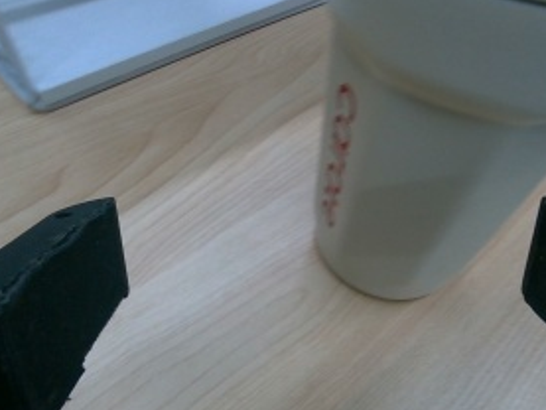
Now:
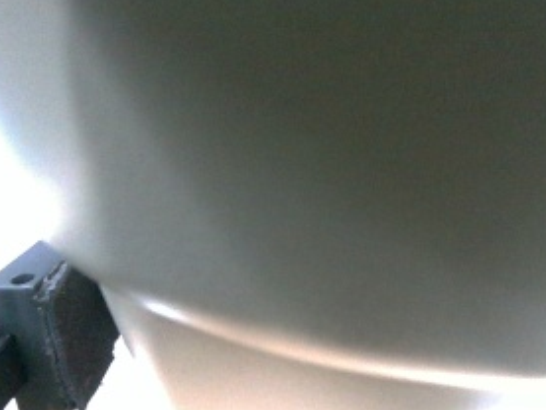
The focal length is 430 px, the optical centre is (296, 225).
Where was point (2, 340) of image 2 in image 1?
on the gripper
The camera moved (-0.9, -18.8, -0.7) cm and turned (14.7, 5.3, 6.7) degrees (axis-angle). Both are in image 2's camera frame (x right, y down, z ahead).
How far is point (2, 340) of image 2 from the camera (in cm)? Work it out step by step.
In image 1: it moves with the camera, so can't triangulate
Depth ≈ 6.9 cm
